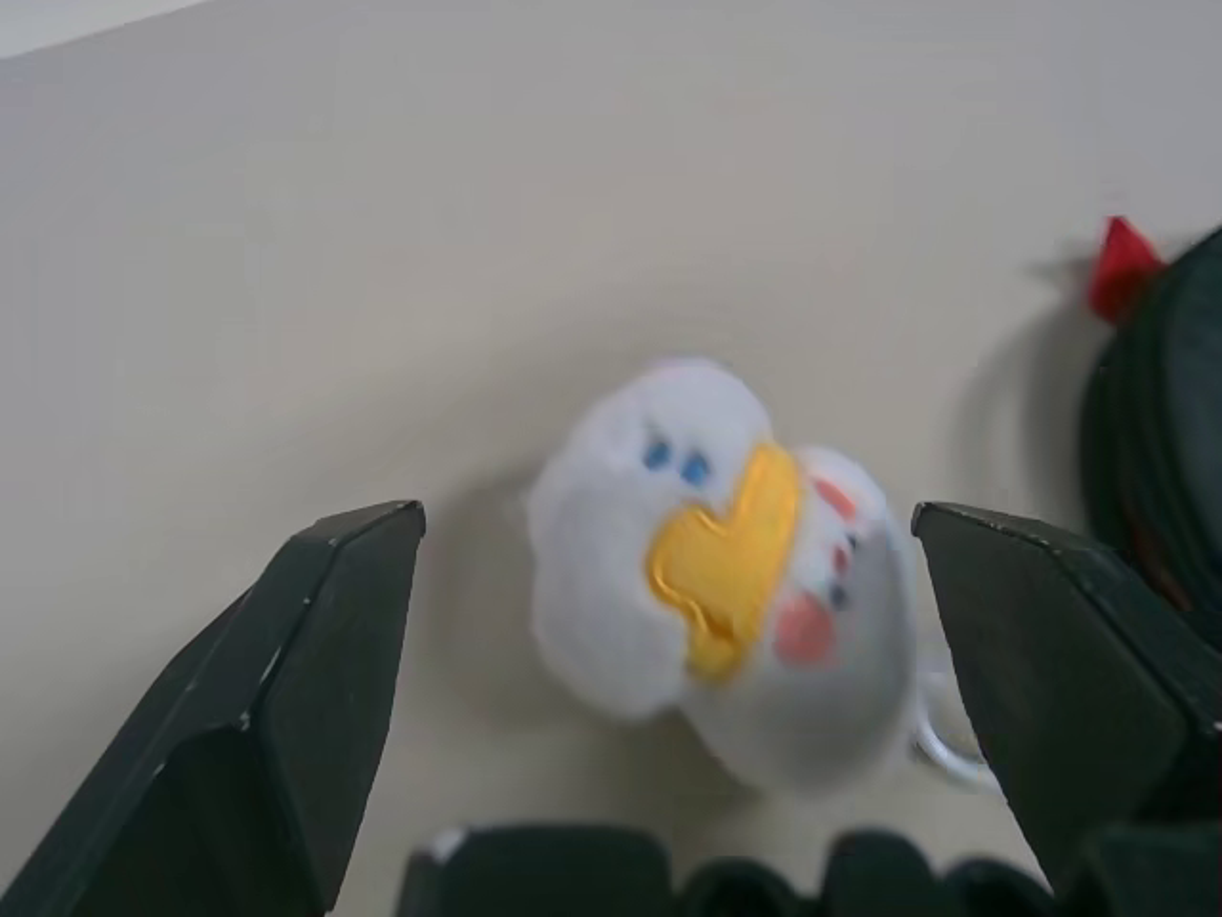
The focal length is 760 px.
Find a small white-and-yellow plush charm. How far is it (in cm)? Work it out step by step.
Position in the image: (718, 568)
Edges: (552, 461), (912, 722)
Size in pixels = sqrt((912 - 552)^2 + (722 - 461)^2) = 445 px
Real size: about 6.7 cm
Depth = focal length * real size / size in pixels = 760 * 6.7 / 445 = 11.4 cm
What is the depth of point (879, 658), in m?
0.107
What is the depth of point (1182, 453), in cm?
14.0
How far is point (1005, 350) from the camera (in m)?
0.173
